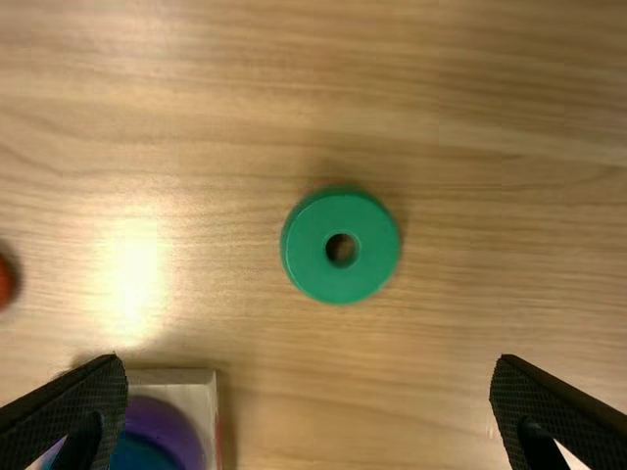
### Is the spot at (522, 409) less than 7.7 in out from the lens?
Yes.

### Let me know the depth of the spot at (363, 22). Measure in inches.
I'd say 7 in.

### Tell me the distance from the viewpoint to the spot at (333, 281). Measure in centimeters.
The camera is 18 cm from the spot at (333, 281).

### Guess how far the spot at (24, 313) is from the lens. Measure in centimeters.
About 20 cm from the camera.

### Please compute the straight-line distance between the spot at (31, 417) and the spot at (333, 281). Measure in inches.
My estimate is 5 in.

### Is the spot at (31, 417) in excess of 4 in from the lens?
No.

